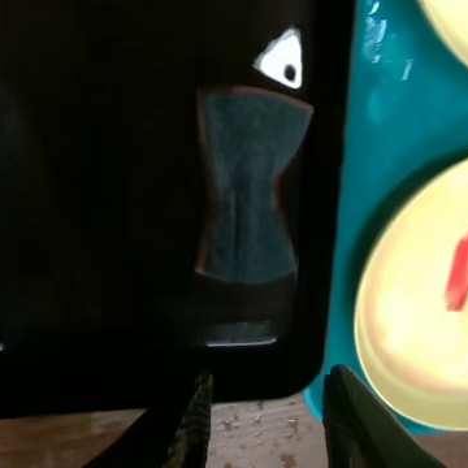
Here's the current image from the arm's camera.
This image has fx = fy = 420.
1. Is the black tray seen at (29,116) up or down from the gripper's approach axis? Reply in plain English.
To aim directly at the black tray seen at (29,116), the end effector must shift, in its own frame, up.
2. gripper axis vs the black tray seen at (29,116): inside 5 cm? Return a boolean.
false
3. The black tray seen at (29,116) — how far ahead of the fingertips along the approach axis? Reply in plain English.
To be level with the black tray seen at (29,116), the gripper must still advance 0.130 m.
